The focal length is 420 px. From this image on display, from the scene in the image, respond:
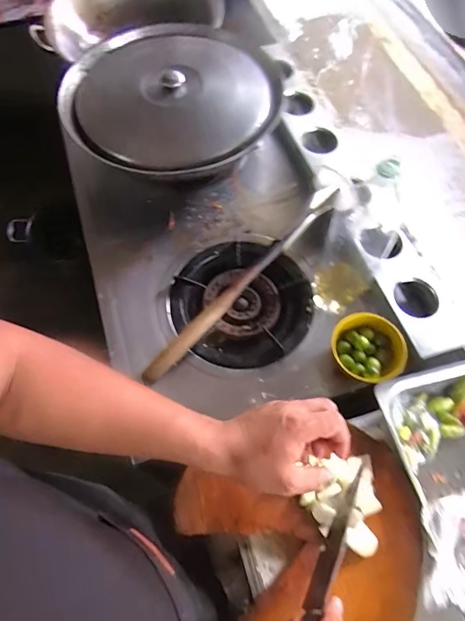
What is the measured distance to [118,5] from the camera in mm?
1154

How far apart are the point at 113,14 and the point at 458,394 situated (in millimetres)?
1302

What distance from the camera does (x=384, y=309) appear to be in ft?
2.388

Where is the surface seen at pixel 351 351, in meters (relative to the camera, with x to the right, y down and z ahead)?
(0.195, 0.067, 0.688)

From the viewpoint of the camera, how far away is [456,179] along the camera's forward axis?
2328mm

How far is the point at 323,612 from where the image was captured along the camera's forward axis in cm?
43.7

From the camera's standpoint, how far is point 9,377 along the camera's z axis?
1.228 ft

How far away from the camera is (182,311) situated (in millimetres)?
759

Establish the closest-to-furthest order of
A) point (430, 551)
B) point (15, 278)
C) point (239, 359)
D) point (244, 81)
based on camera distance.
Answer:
point (430, 551)
point (239, 359)
point (244, 81)
point (15, 278)

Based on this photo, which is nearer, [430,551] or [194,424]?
[194,424]

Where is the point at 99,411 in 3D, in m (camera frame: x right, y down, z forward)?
(-0.127, 0.096, 0.403)

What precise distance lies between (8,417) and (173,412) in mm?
153

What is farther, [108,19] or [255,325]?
[108,19]

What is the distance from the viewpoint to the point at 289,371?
2.345ft

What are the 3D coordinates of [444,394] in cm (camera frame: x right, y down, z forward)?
(32.2, 12.8, 64.0)

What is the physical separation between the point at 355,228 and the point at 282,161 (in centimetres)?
22.9

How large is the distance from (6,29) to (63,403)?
1.308m

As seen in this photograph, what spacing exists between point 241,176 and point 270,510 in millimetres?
640

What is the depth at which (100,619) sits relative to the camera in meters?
0.271

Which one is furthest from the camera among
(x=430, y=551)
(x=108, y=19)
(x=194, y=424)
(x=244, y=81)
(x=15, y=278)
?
(x=15, y=278)

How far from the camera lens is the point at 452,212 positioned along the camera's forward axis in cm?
224.7

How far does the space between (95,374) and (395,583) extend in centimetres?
45.1

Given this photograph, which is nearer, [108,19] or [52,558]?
[52,558]
